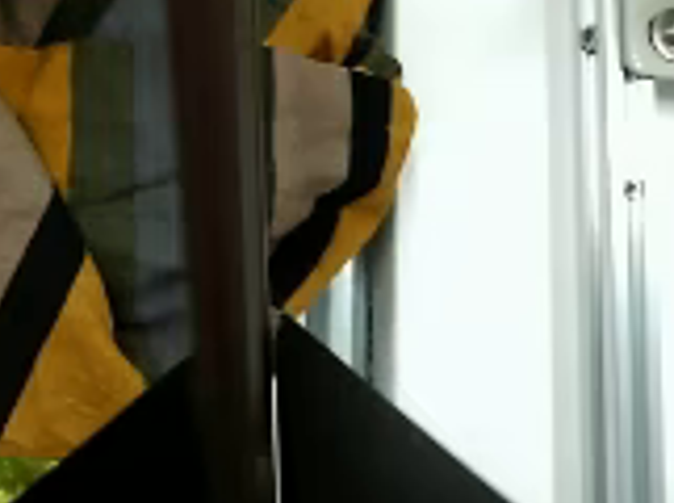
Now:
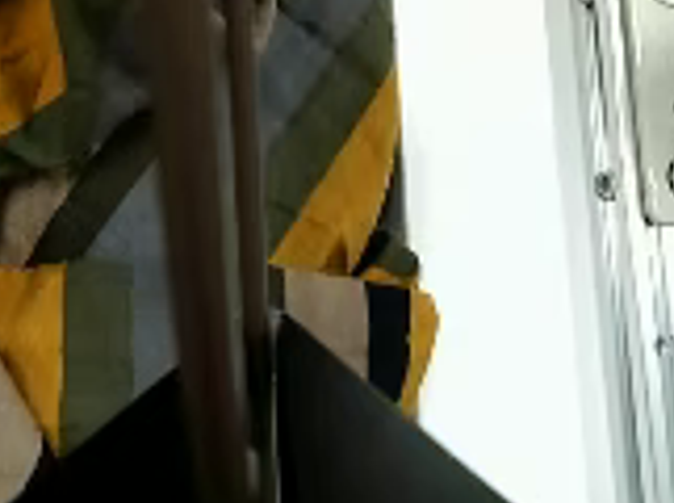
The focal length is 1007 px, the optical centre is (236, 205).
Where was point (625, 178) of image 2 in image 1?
[607, 31]
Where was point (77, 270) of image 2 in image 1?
[84, 48]
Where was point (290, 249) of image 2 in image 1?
[281, 36]
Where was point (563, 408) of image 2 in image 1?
[533, 240]
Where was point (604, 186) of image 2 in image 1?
[587, 39]
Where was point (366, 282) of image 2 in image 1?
[350, 70]
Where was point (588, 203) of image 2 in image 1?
[571, 55]
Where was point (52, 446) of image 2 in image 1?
[61, 193]
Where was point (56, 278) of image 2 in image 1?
[64, 55]
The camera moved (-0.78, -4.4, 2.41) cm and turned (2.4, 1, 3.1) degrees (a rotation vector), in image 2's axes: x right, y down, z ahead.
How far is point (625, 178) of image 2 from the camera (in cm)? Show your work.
Match in image 1: (607, 31)
Lens distortion: small
Without the rotation = (607, 31) rotated by (-2.4, -1, -3.1) degrees = (576, 56)
Parallax in y = 56 - 178 = -122 px
Pixels from centre = 56 - 205 = -149 px
Depth = (focal length * move down - pixels from centre * move ahead) / parallax = (1007 * (-4.4) - (-149) * 2.41) / (-122) = (-4430.8 - (-359.09)) / (-122) = -4071.71 / (-122) = 33.4 cm
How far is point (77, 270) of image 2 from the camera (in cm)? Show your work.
Match in image 1: (84, 48)
Lens distortion: small
Without the rotation = (84, 48) rotated by (-2.4, -1, -3.1) degrees = (60, 99)
Parallax in y = 99 - 270 = -171 px
Pixels from centre = 99 - 205 = -106 px
Depth = (focal length * move down - pixels from centre * move ahead) / parallax = (1007 * (-4.4) - (-106) * 2.41) / (-171) = (-4430.8 - (-255.46)) / (-171) = -4175.34 / (-171) = 24.4 cm
